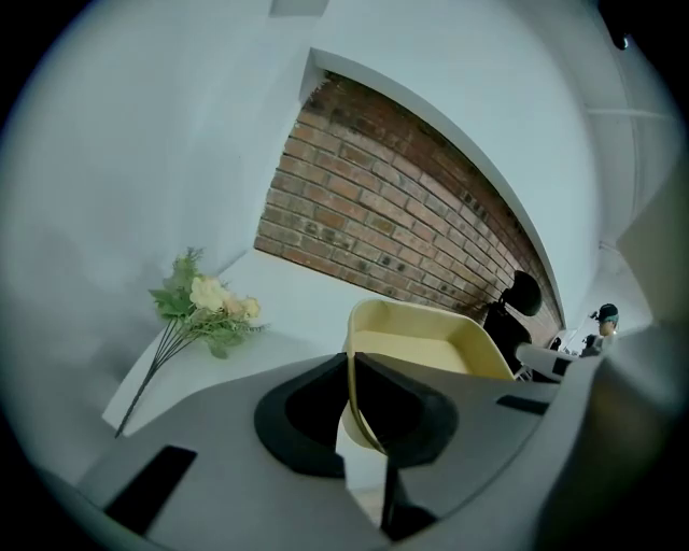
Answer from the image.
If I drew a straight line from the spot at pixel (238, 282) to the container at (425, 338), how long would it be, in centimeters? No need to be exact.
42 cm
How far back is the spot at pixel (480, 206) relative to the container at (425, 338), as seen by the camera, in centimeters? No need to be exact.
43 cm
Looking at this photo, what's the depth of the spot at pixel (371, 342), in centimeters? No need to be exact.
15 cm
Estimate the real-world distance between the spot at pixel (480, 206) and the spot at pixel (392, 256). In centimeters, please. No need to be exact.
50 cm
